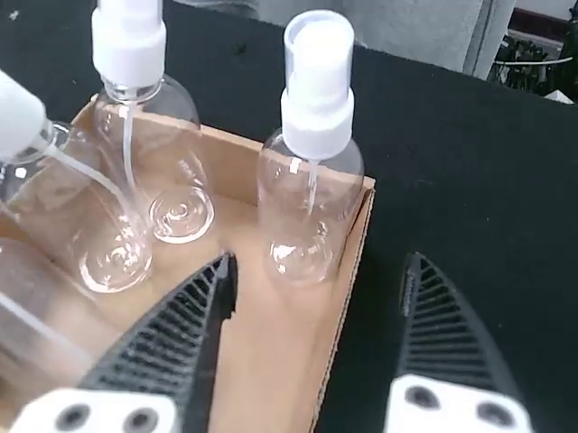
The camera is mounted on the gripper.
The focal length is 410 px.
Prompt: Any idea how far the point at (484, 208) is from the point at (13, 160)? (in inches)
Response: The distance is about 9.2 in.

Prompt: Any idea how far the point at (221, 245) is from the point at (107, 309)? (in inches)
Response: The distance is about 2.6 in.

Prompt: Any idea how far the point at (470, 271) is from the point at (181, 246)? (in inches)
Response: The distance is about 6.3 in.

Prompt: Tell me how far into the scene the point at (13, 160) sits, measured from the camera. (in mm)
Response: The camera is 136 mm from the point at (13, 160).

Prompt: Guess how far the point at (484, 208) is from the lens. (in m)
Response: I'd say 0.242 m.

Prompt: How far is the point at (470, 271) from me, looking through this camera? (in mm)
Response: It's about 223 mm away.

